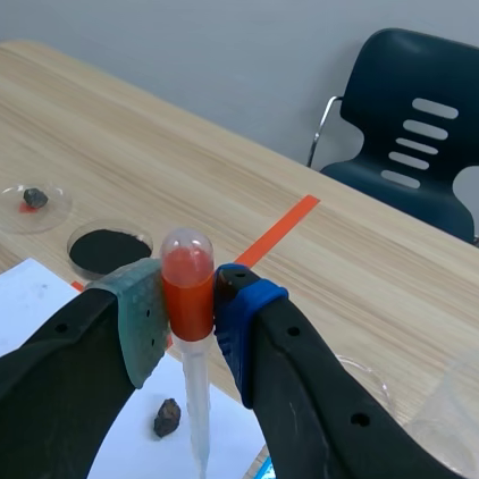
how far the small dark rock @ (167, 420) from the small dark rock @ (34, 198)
Just about 31.5 centimeters.

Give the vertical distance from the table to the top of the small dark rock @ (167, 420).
Its top is 2.0 centimeters up.

